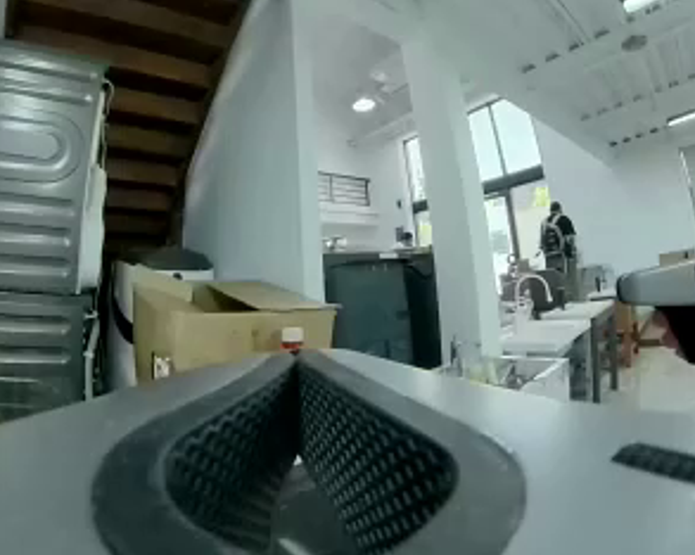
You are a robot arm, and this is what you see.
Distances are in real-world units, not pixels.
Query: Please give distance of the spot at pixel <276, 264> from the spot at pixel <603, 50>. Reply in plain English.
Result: Straight-line distance, the spot at pixel <276, 264> to the spot at pixel <603, 50>: 131.0 inches.
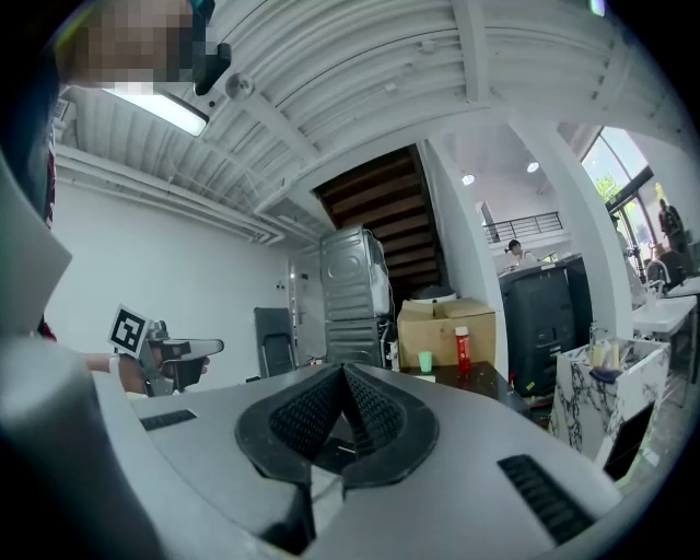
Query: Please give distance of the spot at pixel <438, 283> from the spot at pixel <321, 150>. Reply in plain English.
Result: Straight-line distance, the spot at pixel <438, 283> to the spot at pixel <321, 150>: 101.4 inches.
